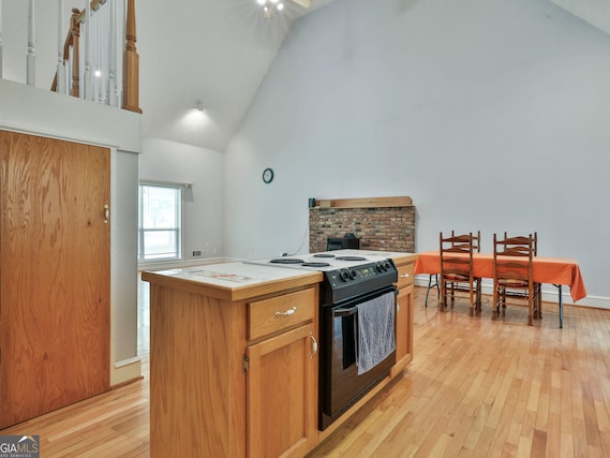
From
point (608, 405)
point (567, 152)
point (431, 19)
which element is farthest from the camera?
point (431, 19)

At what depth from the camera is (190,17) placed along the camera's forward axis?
6538mm

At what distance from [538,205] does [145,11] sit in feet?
22.7

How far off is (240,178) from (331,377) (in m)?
7.94

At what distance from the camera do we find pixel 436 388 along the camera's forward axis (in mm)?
2410

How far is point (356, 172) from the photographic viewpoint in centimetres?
701

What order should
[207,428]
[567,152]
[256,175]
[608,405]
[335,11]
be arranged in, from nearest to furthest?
1. [207,428]
2. [608,405]
3. [567,152]
4. [335,11]
5. [256,175]

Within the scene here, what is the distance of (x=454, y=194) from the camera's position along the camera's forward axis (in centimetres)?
576

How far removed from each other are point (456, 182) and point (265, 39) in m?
5.28

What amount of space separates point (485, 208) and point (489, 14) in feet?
9.78

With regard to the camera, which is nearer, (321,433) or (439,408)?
(321,433)

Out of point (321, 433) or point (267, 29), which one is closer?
point (321, 433)

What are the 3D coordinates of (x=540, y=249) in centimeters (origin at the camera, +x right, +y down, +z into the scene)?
(339, 29, 501)

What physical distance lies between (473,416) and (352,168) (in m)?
5.52

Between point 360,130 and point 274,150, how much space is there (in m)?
2.36

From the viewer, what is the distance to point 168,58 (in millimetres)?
6892

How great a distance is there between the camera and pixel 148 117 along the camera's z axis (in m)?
7.59

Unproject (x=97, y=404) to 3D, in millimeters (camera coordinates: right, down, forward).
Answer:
(-1285, 1088, 2228)

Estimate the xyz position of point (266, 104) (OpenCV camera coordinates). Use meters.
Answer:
(-0.93, -3.01, 8.62)

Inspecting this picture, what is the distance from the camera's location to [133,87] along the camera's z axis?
261 centimetres

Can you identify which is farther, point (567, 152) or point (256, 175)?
point (256, 175)

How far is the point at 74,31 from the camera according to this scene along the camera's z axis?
294cm

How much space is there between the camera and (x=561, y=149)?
4819 millimetres
